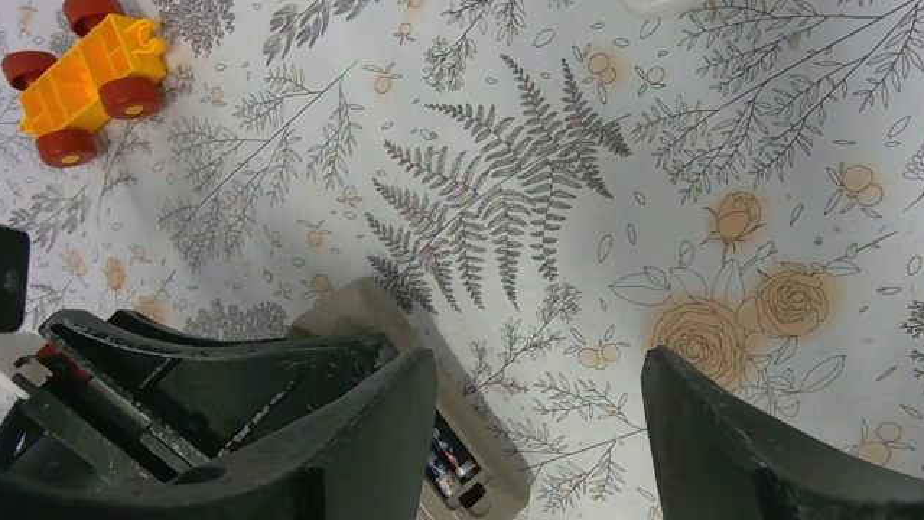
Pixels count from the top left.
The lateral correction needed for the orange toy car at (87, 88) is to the left.
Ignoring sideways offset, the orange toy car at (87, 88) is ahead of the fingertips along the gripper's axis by 21.9 centimetres.
